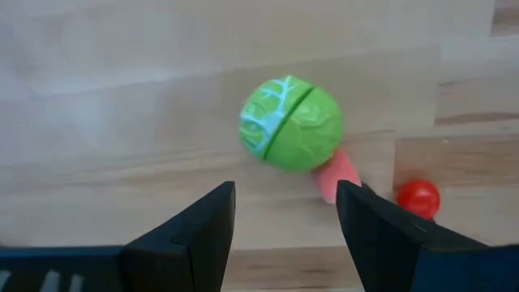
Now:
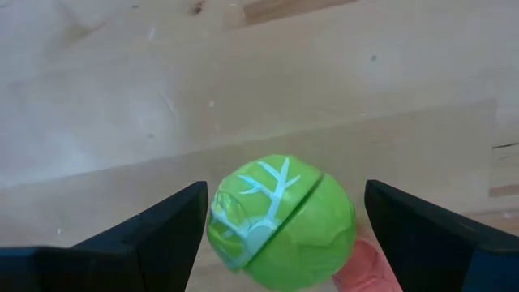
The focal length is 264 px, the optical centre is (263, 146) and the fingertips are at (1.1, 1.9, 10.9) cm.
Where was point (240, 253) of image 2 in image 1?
[262, 138]
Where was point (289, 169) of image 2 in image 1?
[290, 80]
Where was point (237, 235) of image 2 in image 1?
[259, 126]
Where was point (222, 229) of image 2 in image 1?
[249, 126]
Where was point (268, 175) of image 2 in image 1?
[276, 84]
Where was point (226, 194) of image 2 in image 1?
[251, 103]
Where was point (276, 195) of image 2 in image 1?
[283, 95]
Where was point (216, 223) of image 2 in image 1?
[245, 123]
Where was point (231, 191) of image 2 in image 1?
[254, 100]
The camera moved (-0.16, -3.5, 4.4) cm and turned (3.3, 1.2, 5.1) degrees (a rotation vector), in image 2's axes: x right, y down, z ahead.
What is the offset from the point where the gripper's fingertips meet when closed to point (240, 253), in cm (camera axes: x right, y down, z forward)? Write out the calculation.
Match in image 1: (262, 138)
Lens distortion: small
Without the rotation = (262, 138) rotated by (-3.3, -1.2, -5.1) degrees = (256, 154)
Disparity in y = 154 − 253 = -99 px
Pixels from centre = 154 − 146 = 8 px
Depth = (focal length × move down − pixels from centre × move ahead) / disparity = (264 × (-3.5) − 8 × 4.4) / (-99) = (-924 − 35.2) / (-99) = -959.2 / (-99) = 9.7 cm
Right of the camera = (x − centre x) × depth / focal length = (240 − 263) × 9.7 / 264 = -0.8 cm
Down from the camera = (y − centre y) × depth / focal length = (253 − 146) × 9.7 / 264 = 3.9 cm
From the fingertips = (right, down, depth) − fingertips = (-0.8, 3.9, 9.7) − (1.1, 1.9, 10.9) = (-1.9, 2.0, -1.2) cm
If I closed now, would that point be between the fingertips? maybe
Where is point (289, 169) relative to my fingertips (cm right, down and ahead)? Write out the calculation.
Match in image 1: (290, 80)
Lens distortion: small
Without the rotation = (290, 80) rotated by (-3.3, -1.2, -5.1) degrees = (279, 94)
Disparity in y = 94 − 169 = -75 px
Pixels from centre = 94 − 146 = -52 px
Depth = (focal length × move down − pixels from centre × move ahead) / disparity = (264 × (-3.5) − (-52) × 4.4) / (-75) = (-924 − (-228.8)) / (-75) = -695.2 / (-75) = 9.3 cm
Right of the camera = (x − centre x) × depth / focal length = (289 − 263) × 9.3 / 264 = 0.9 cm
Down from the camera = (y − centre y) × depth / focal length = (169 − 146) × 9.3 / 264 = 0.8 cm
From the fingertips = (right, down, depth) − fingertips = (0.9, 0.8, 9.3) − (1.1, 1.9, 10.9) = (-0.2, -1.1, -1.6) cm
If I closed now, would that point be between the fingertips? maybe
